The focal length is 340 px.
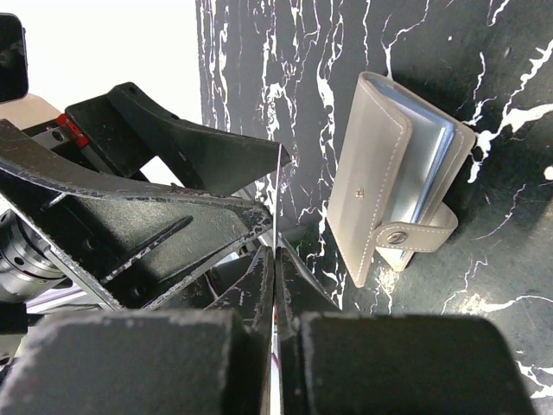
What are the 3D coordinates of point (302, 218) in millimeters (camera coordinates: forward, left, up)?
(333, -22, -7)

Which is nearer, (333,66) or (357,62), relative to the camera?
(357,62)

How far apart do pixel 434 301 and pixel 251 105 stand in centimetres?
27.0

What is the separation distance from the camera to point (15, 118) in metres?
0.179

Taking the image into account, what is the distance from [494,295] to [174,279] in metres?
0.159

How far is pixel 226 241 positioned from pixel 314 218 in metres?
0.171

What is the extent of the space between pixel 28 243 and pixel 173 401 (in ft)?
0.684

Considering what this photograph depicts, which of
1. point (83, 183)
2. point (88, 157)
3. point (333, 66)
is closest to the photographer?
point (83, 183)

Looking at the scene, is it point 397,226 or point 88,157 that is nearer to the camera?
point 397,226

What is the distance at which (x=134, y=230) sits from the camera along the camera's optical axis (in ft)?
0.496

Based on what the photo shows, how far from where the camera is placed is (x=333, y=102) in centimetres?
24.7

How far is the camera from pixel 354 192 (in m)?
0.194

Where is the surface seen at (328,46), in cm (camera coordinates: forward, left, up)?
(23.6, -3.4, 11.6)

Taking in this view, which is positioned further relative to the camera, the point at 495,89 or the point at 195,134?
the point at 195,134

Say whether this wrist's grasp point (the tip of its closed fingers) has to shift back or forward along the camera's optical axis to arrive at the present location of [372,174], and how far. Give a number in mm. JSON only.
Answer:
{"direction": "forward", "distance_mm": 21}

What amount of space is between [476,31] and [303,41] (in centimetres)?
14.3

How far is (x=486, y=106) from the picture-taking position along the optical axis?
0.151 meters

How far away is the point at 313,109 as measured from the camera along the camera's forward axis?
272mm

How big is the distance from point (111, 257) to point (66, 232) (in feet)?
0.072

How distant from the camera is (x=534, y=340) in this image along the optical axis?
0.514 ft

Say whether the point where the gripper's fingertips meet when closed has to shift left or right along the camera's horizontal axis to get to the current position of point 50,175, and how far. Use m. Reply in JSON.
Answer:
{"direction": "left", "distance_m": 0.087}

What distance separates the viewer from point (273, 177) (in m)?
0.371

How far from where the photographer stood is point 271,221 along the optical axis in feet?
0.480

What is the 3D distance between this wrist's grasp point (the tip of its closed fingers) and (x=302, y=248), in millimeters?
201

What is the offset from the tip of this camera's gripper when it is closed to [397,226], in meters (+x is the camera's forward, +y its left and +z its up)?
(0.014, -0.059, 0.012)

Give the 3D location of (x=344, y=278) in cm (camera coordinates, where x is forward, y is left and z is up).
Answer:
(29.2, -5.5, -5.8)

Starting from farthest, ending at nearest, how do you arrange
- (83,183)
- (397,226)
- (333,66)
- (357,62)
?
1. (333,66)
2. (357,62)
3. (397,226)
4. (83,183)
